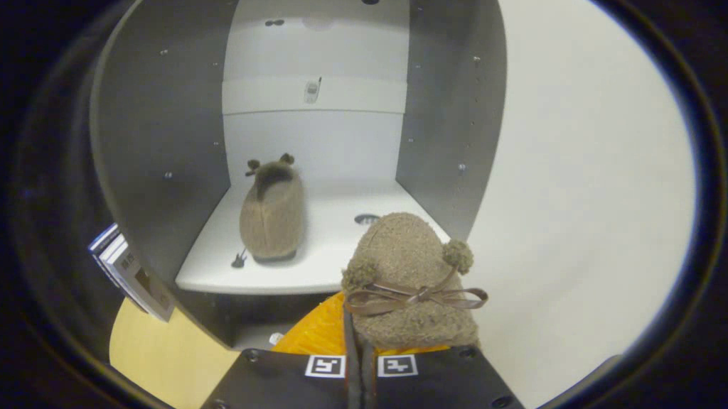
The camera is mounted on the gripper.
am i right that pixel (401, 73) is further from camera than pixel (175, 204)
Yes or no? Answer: yes
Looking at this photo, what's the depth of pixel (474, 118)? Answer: ~8.6 inches
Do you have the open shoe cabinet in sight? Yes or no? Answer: yes
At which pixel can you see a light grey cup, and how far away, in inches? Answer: No light grey cup in view, so I can't say.
